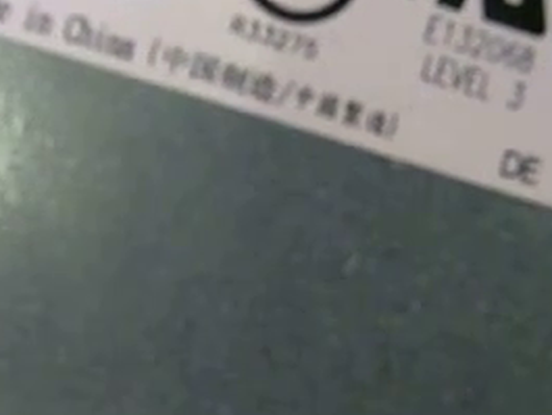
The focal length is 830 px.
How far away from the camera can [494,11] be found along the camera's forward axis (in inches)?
1.58

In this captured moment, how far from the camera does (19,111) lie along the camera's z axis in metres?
0.038

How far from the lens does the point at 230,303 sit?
38 millimetres

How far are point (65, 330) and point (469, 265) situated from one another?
0.019 m

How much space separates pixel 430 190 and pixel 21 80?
0.064 ft

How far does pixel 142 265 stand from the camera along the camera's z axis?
3.8cm

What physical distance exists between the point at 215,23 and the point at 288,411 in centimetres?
1.8

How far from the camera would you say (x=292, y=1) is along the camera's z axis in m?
0.039

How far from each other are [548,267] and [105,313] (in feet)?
0.068

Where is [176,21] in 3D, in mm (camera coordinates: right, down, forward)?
(-5, -9, 39)

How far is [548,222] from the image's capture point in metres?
0.039

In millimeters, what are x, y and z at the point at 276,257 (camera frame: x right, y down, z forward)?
(0, 2, 38)

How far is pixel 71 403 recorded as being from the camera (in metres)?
0.037

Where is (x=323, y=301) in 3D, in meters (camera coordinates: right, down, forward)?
(0.002, 0.004, 0.038)

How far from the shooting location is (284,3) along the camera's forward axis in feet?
0.129

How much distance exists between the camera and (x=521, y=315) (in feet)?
0.127

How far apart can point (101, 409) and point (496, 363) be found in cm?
1.8
